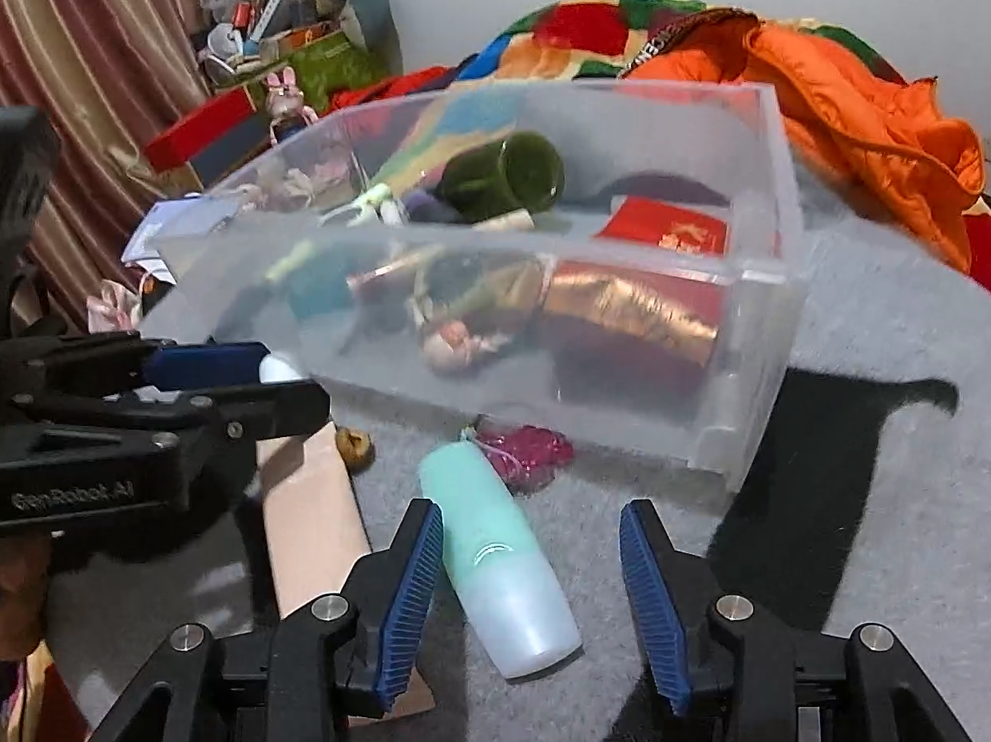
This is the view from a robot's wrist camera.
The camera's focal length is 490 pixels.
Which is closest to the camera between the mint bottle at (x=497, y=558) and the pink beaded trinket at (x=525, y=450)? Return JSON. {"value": "mint bottle"}
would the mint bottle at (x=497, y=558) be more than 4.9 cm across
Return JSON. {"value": false}
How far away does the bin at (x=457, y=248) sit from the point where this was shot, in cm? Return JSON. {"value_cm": 11.1}
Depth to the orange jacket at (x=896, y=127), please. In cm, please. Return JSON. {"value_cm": 31.1}
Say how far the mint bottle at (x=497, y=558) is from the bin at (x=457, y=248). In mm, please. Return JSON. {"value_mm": 74}
